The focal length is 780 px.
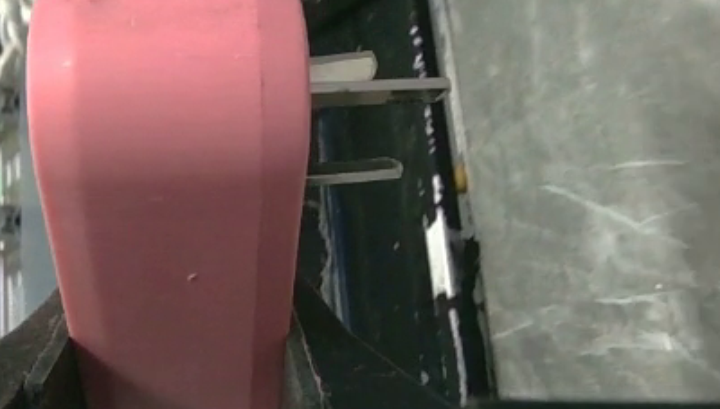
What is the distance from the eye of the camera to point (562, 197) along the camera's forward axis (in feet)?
0.918

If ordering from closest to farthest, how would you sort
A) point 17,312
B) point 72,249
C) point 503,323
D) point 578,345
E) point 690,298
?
point 72,249, point 690,298, point 578,345, point 503,323, point 17,312

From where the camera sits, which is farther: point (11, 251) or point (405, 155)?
point (11, 251)

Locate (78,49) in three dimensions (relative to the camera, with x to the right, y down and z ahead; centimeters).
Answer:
(-2.9, -1.6, 7.7)

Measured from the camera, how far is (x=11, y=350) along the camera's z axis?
0.311 ft

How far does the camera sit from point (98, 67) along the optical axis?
0.254 feet

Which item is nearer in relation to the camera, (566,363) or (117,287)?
(117,287)

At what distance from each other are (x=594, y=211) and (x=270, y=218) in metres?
0.199

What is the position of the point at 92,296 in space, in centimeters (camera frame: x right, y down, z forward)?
(-3.4, 1.2, 9.5)

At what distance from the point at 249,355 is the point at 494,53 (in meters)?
0.221

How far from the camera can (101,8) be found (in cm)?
7.9

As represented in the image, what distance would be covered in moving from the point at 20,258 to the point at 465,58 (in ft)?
1.759

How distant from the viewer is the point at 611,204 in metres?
0.266

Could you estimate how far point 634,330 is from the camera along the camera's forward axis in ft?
0.849

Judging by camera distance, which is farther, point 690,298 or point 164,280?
point 690,298

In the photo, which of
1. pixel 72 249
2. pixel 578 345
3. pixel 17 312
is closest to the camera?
pixel 72 249

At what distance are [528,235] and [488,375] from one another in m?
0.054

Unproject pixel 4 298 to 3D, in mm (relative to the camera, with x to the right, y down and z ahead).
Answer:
(-347, 92, 721)

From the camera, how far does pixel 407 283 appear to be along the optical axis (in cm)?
32.9

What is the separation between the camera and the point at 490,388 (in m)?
0.300

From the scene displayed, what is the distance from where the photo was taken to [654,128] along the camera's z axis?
0.846 ft

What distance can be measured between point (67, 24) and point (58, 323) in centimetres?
4.7

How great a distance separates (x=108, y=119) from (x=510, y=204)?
0.231m
